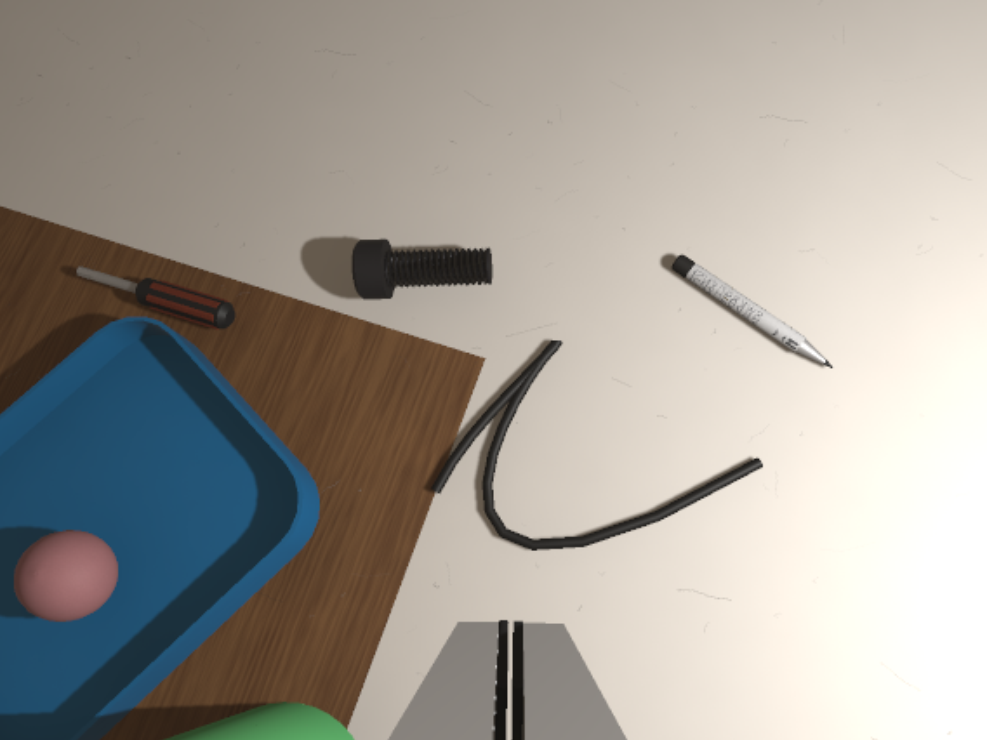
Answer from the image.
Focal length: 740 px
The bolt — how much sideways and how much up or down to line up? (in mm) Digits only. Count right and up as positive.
-52, 45
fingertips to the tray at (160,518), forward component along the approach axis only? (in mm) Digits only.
235
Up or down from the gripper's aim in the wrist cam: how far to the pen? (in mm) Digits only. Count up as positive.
25
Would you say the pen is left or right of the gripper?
right
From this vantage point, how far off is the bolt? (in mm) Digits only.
384
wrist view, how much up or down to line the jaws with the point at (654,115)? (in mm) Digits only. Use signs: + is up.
125
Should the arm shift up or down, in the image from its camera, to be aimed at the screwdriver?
up
